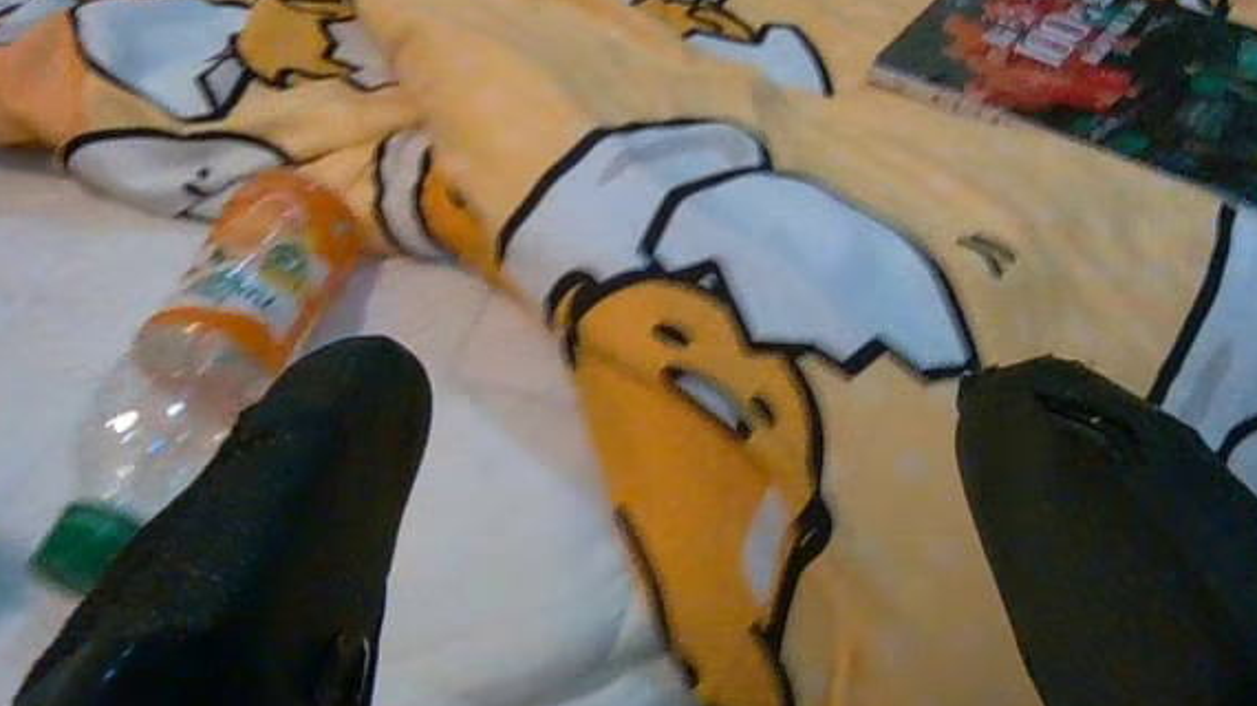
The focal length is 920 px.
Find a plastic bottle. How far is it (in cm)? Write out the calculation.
Location: (203, 358)
Opposite edges: (39, 573), (328, 192)
Size in the image = sqrt((328 - 39)^2 + (573 - 192)^2) = 478 px
True size ≈ 17.4 cm
Depth = focal length * true size / size in the image = 920 * 17.4 / 478 = 33.5 cm
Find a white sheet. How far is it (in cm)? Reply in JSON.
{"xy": [38, 327], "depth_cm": 41.3}
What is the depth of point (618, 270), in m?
0.31
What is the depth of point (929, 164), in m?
0.38
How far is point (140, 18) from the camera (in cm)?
49.5
